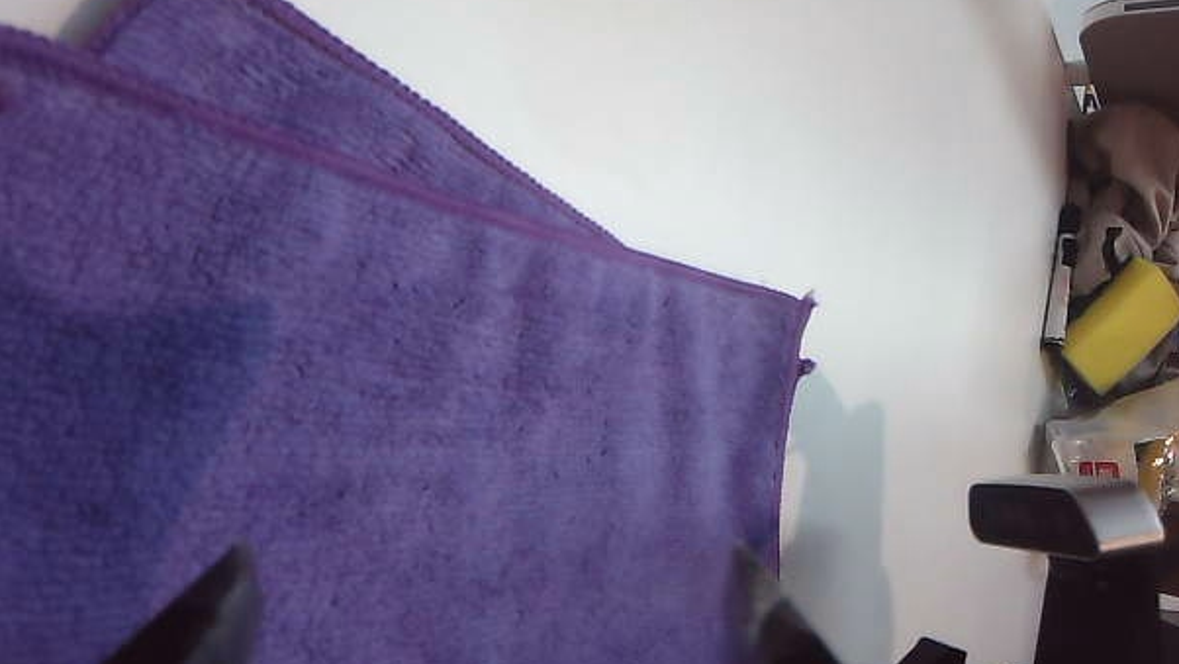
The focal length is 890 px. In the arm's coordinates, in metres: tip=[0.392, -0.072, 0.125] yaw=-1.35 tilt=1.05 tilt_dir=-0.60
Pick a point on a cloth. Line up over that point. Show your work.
Cloth: pixel (488, 431)
Spot straight below the gripper: (98, 481)
Offset right in the picture ~ 0.091 m
Offset up in the picture ~ 0.003 m
Picture right, in the arm's axes = (cos(yaw), sin(yaw)) = (cos(-1.35), sin(-1.35)) = (0.219, -0.976)
Picture up, in the arm's axes = (-sin(yaw), cos(yaw)) = (0.976, 0.219)
Move = offset right * picture right + offset up * picture up = 0.091 * (0.219, -0.976) + 0.003 * (0.976, 0.219) = (0.023, -0.088) m
New position = tip + move = (0.392, -0.072) + (0.023, -0.088) = (0.415, -0.160) m
Length of the move = sqrt(0.023**2 + (-0.088)**2) = 0.091 m
Lined up already (within 0.02 m)? 0.091 >= 0.02, so no
